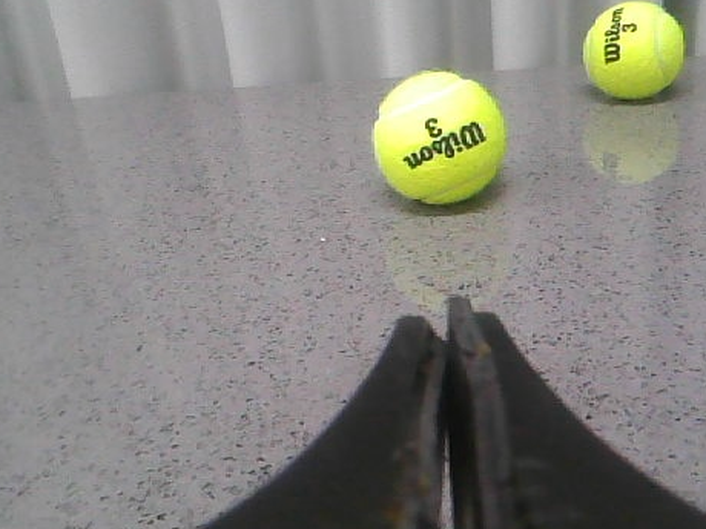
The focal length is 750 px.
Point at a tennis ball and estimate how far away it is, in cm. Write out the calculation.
Location: (439, 131)
Edge pixels: (377, 118), (502, 157)
Apparent size = √((502 − 377)² + (157 − 118)²) = 131 px
Actual size ≈ 6.4 cm
Depth = focal length × actual size / apparent size = 750 × 6.4 / 131 = 36.6 cm
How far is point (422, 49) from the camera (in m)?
0.647
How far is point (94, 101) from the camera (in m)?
0.643
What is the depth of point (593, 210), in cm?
36.6
